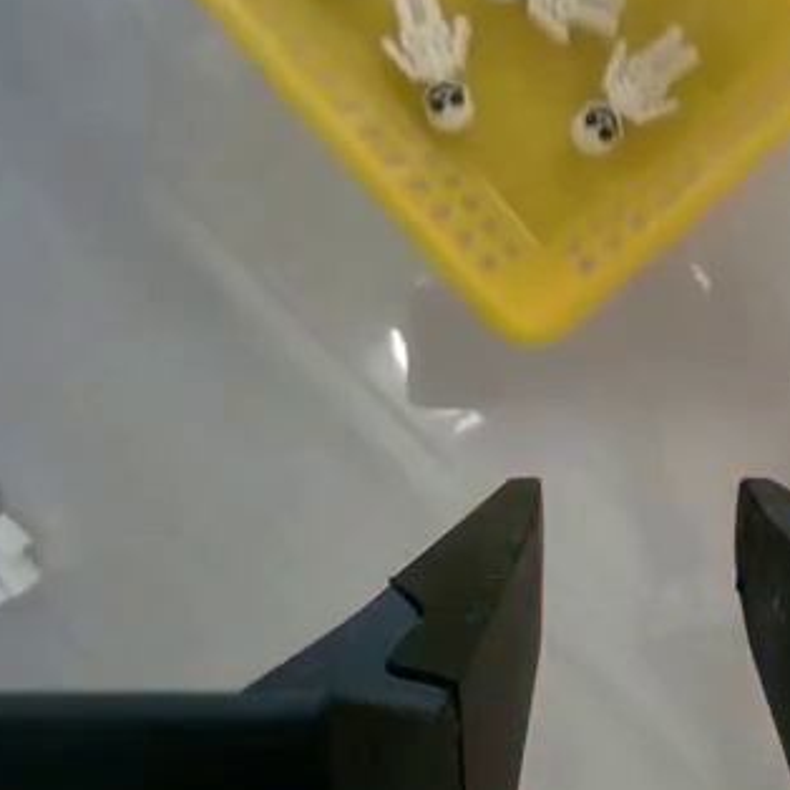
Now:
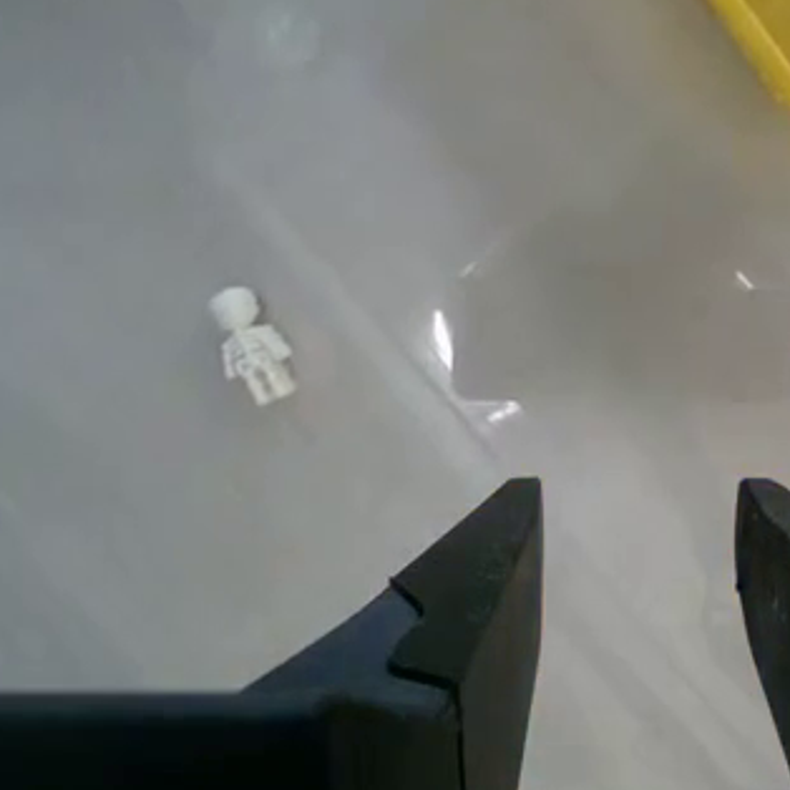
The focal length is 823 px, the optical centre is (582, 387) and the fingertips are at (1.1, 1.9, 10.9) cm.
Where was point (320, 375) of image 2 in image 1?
[67, 558]
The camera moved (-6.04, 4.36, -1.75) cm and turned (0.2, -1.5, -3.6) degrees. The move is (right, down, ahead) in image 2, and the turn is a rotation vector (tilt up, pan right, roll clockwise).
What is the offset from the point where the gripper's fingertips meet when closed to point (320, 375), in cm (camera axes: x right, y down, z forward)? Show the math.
Match in image 1: (67, 558)
Lens distortion: small
With the camera's turn undone = (67, 558) rotated by (-0.2, 1.5, 3.6) degrees = (87, 527)
Disparity in x = 87 - 320 = -233 px
Pixels from centre = 87 - 582 = -495 px
Depth = (focal length · move right - pixels from centre · move ahead) / disparity = (823 · (-6.04) - (-495) · (-1.75)) / (-233) = (-4970.92 - 866.25) / (-233) = -5837.17 / (-233) = 25.1 cm
Right of the camera = (x - centre x) · depth / focal length = (320 - 582) · 25.1 / 823 = -8.0 cm
Down from the camera = (y - centre y) · depth / focal length = (375 - 387) · 25.1 / 823 = -0.4 cm
Offset = (right, down, depth) - fingertips = (-8.0, -0.4, 25.1) - (1.1, 1.9, 10.9) = (-9.1, -2.3, 14.2) cm
Between the fingers? no
